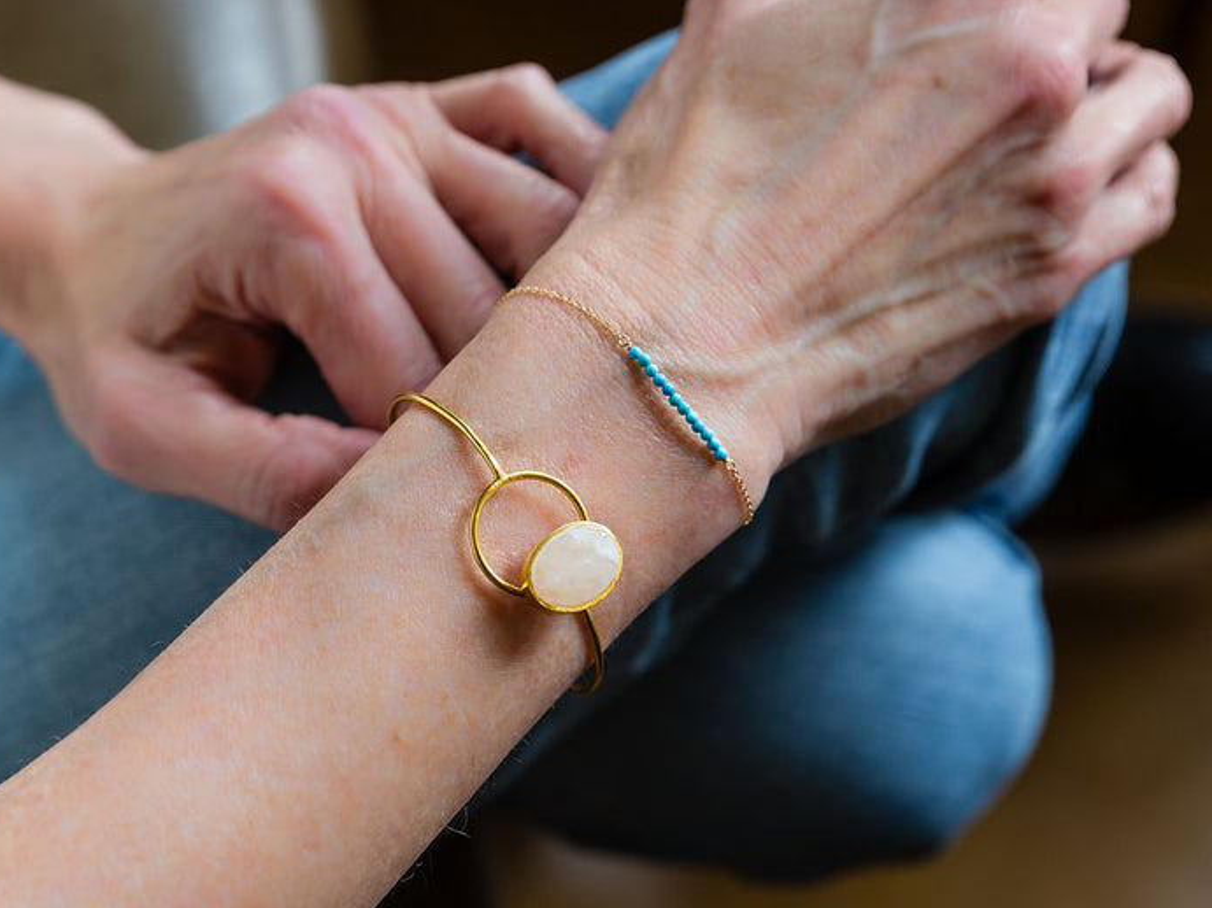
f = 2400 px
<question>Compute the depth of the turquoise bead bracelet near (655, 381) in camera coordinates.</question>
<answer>44.5 centimeters</answer>
